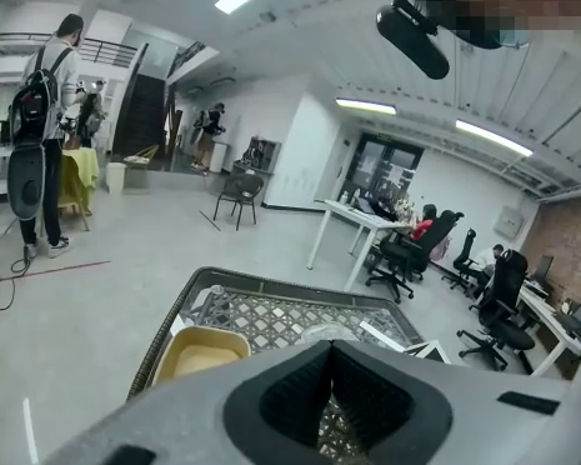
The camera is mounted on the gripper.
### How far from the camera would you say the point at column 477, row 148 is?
About 230.6 cm.

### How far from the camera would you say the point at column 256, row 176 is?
About 264.5 cm.

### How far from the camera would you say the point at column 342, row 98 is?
About 302.7 cm.

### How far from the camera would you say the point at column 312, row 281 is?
About 178.8 cm.

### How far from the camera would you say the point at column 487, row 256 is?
About 221.5 cm.

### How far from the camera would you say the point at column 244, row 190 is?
About 265.8 cm.

